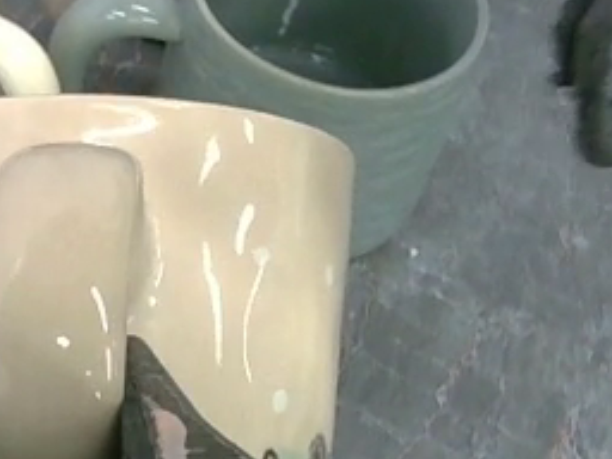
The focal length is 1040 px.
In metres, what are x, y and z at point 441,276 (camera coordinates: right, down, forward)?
(0.044, 0.016, 0.379)

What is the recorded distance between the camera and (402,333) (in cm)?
36.2

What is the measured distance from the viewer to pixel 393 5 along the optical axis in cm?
36.7

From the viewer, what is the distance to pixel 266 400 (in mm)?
165

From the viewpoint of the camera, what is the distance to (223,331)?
160 millimetres

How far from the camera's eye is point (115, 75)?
376mm

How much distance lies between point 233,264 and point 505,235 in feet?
0.81

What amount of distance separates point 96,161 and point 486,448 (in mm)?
251

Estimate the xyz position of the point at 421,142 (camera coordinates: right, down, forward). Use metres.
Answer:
(0.033, -0.026, 0.330)

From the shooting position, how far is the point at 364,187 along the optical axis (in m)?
0.34

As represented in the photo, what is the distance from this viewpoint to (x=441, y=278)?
0.38 meters

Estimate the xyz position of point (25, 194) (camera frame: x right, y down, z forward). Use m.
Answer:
(-0.032, -0.004, 0.116)

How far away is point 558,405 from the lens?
1.185ft

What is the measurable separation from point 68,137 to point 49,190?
0.04 m

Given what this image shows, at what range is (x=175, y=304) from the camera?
0.16 metres

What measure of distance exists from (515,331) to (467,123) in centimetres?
9.0
